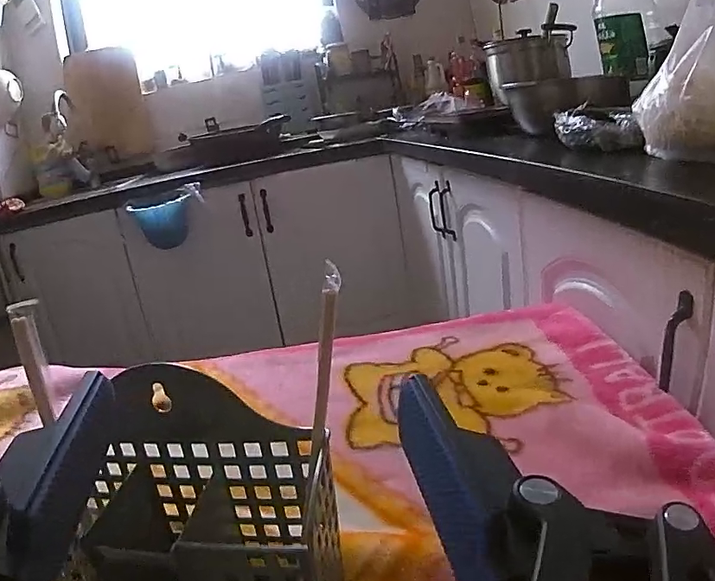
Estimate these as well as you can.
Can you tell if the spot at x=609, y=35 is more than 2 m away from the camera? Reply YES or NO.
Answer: NO
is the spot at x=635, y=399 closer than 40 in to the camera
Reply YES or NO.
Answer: YES
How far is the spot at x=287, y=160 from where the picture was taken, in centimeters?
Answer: Around 146.7 cm.
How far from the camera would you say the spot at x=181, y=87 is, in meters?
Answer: It's 1.889 m away.
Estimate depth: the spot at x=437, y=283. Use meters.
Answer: The camera is 1.339 m from the spot at x=437, y=283.
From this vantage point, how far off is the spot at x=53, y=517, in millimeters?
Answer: About 74 mm.
